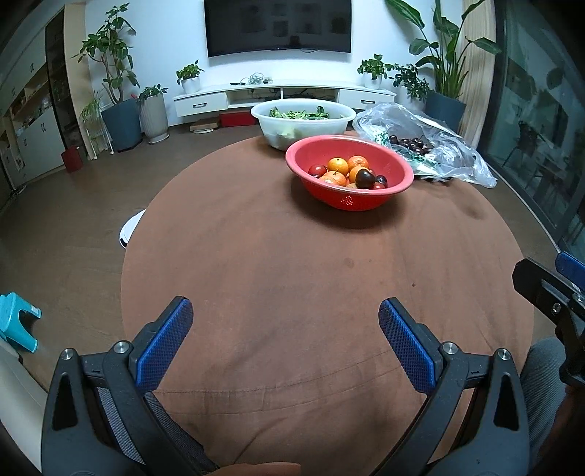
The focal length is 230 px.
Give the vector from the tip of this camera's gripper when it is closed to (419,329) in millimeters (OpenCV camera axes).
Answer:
(55, 4, -55)

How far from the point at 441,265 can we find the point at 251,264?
9.33 inches

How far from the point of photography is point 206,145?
1.71 meters

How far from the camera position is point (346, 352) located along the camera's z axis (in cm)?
17.6

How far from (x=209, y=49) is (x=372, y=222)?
2.25 m

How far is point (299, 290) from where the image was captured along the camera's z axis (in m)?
0.23

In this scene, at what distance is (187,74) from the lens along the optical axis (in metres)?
1.48

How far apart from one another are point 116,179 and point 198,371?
192.0 cm

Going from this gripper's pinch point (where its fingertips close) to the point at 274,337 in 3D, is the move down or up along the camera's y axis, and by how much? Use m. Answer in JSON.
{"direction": "down", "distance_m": 0.057}

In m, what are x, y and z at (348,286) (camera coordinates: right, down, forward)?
(0.065, 0.054, 0.226)

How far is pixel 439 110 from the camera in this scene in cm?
145.2

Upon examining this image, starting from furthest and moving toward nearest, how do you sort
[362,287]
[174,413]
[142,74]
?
1. [142,74]
2. [362,287]
3. [174,413]

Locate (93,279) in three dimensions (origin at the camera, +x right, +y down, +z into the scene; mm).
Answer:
(-930, 214, 781)

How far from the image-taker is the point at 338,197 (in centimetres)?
28.4

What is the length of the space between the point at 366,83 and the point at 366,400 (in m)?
2.16

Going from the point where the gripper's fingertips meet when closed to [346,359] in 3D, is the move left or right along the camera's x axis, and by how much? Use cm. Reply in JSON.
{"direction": "right", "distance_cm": 5.3}

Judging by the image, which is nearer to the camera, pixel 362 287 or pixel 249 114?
pixel 362 287

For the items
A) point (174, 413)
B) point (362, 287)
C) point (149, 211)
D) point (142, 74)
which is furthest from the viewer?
point (142, 74)

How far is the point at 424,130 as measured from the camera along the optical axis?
404mm

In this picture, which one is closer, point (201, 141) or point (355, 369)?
point (355, 369)

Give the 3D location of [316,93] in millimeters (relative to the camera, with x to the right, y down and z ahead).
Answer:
(289, -1325, 1796)

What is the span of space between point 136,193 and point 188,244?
1.35 metres

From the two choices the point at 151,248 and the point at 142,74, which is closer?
the point at 151,248

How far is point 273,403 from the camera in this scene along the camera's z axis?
0.478 ft

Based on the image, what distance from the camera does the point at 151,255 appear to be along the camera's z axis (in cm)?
26.2

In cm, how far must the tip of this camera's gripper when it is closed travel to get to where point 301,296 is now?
9.5

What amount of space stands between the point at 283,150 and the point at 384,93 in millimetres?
1737
